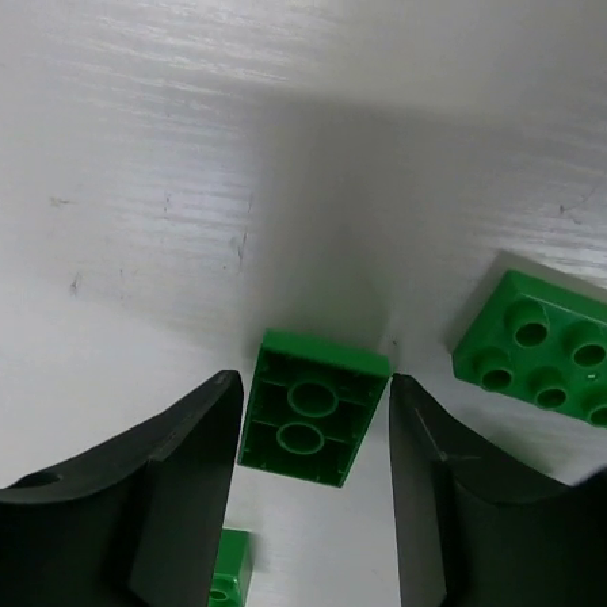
Left/right offset of the small green brick at 549,347 with respect to the end effector? Answer in mm.
61 millimetres to the right
From where this photo was taken, how far away is the small green brick at 549,347? Answer in mm.
131 millimetres
